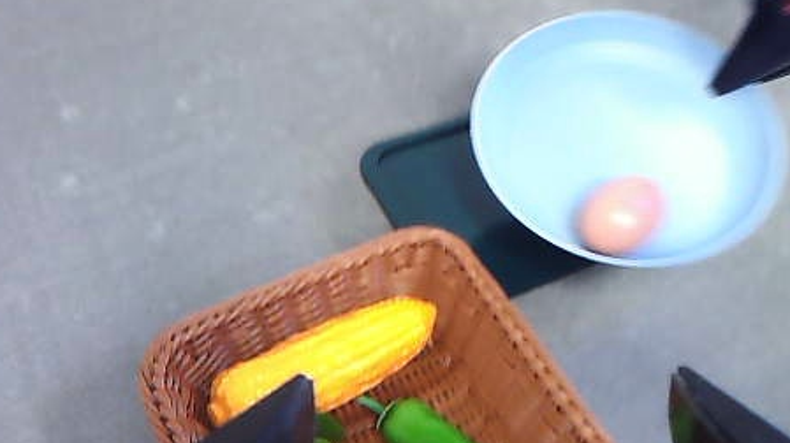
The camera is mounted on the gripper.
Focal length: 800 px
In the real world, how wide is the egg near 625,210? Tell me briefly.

Somewhere near 69 mm.

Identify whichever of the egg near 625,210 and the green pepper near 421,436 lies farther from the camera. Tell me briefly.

the egg

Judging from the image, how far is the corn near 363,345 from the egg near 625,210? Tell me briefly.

Straight line: 200 mm.

